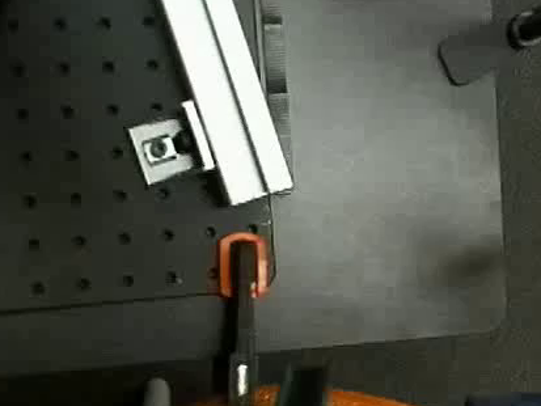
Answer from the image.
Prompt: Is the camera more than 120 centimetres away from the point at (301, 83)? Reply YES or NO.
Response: NO

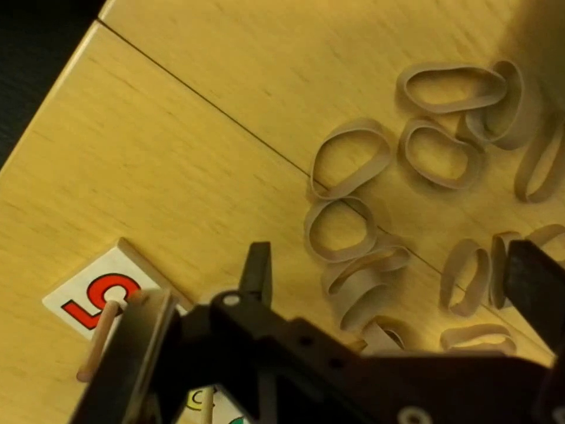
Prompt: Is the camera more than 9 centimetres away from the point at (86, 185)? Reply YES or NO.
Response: YES

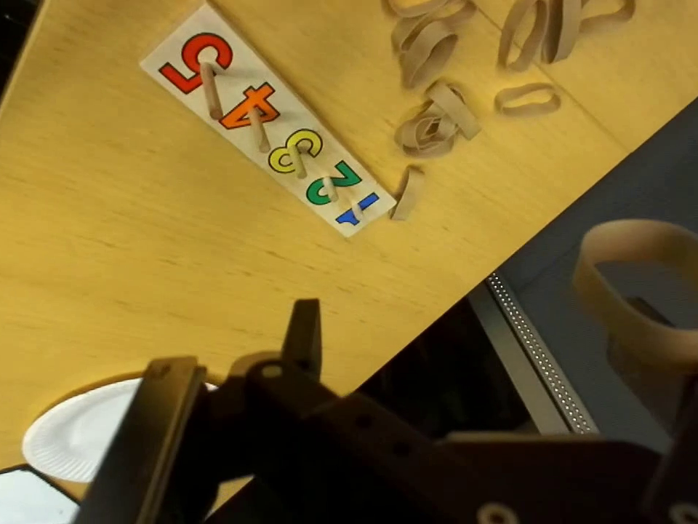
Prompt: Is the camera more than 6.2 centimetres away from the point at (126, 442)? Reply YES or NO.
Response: YES

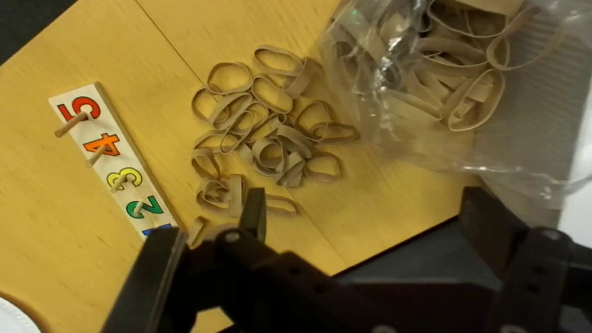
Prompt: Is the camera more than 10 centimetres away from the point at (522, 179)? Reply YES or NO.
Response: YES

